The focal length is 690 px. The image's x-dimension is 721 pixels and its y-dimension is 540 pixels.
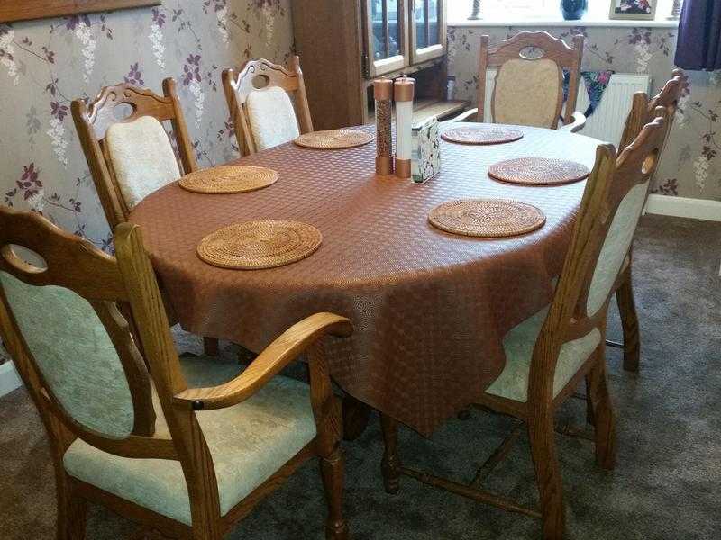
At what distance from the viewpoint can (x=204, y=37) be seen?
9.52 ft

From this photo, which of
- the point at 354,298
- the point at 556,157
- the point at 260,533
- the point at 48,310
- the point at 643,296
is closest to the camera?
the point at 48,310

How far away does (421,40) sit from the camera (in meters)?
3.49

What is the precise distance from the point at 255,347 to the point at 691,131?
2829 millimetres

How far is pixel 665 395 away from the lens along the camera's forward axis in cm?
208

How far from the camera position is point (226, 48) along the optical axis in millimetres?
3021

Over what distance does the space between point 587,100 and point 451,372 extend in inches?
103

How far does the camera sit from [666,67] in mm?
3330

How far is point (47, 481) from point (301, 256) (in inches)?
41.1

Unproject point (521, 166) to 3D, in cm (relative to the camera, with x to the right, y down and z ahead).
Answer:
(45, -29, 194)

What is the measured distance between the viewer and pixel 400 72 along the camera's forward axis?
338cm

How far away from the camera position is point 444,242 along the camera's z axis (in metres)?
1.44

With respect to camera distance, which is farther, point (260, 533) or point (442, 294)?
point (260, 533)

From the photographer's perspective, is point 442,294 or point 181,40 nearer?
point 442,294

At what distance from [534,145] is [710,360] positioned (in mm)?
905

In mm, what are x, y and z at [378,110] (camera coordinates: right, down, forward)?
(51, -440, 1900)

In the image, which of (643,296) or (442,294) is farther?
(643,296)

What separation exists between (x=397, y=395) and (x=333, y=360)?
141mm

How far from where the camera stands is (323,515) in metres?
1.68

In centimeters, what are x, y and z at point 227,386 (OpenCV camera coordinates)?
(-21, 19, 110)

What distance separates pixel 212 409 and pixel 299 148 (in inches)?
54.7

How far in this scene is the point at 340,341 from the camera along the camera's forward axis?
1325 millimetres

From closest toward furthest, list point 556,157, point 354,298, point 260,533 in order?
point 354,298 < point 260,533 < point 556,157
